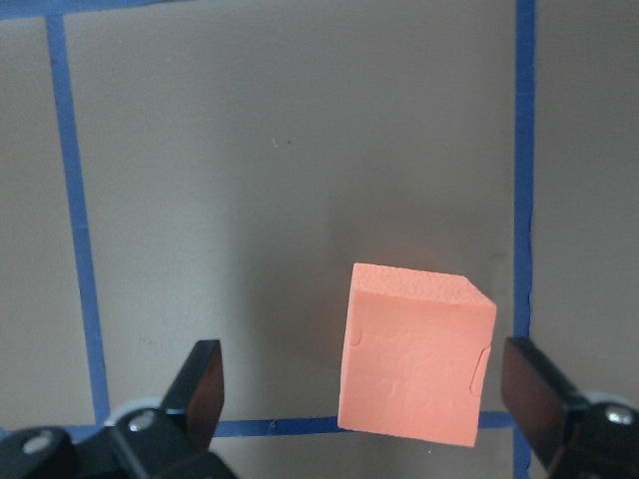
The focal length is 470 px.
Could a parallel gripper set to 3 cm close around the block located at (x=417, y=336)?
no

